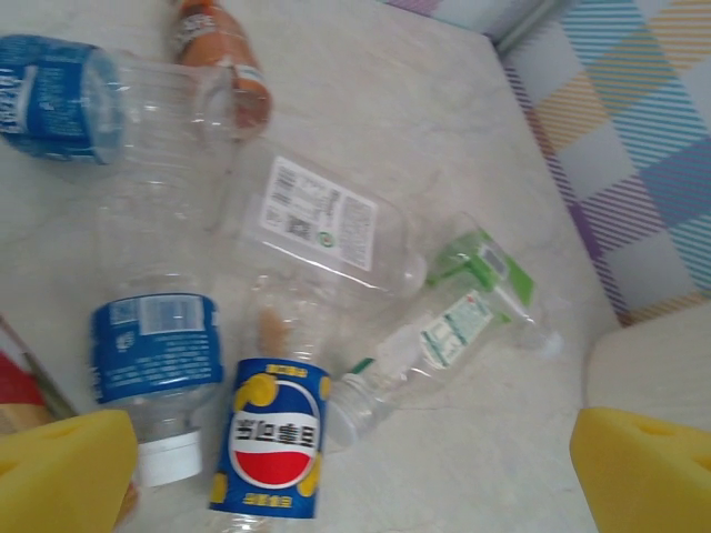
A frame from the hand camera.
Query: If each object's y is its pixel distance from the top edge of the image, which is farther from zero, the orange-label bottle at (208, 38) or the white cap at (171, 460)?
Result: the white cap
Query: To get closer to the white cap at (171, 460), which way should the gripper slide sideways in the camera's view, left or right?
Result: left
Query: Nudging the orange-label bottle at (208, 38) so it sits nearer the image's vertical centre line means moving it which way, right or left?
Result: right
